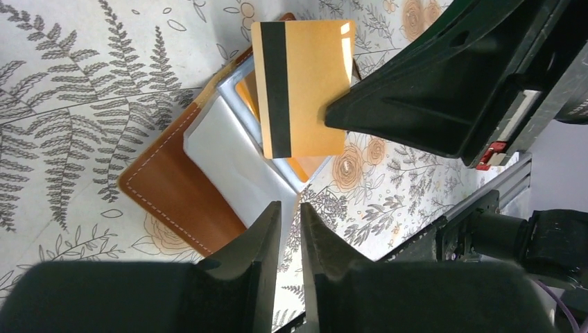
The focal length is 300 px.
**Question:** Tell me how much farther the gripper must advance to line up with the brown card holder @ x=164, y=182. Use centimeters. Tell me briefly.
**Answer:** The brown card holder: 1.7 centimetres.

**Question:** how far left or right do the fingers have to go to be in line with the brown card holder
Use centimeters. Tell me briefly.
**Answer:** It's 6.9 centimetres to the left.

